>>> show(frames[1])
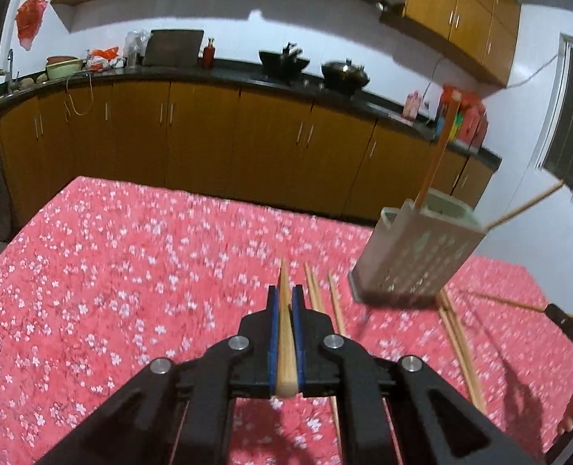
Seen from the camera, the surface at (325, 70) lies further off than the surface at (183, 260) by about 1019 millimetres.
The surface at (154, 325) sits 202 millimetres from the camera.
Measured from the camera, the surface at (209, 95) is 1094 millimetres away.
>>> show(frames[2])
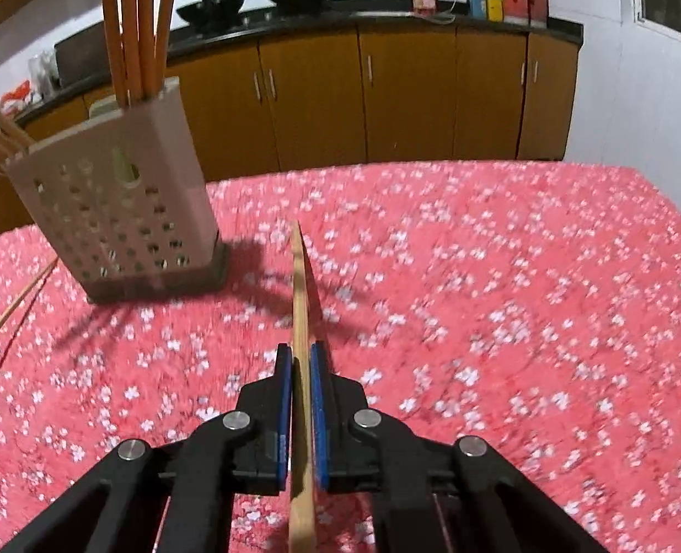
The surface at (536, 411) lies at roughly 154 millimetres from the camera.
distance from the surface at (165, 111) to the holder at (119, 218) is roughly 75 millimetres
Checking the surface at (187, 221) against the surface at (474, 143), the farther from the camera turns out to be the surface at (474, 143).
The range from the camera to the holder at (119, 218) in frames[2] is 178 millimetres.
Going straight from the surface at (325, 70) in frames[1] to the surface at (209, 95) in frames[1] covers 720 millimetres.
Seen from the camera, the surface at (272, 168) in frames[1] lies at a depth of 1373 millimetres.
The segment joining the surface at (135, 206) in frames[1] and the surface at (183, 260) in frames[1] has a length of 136 millimetres.
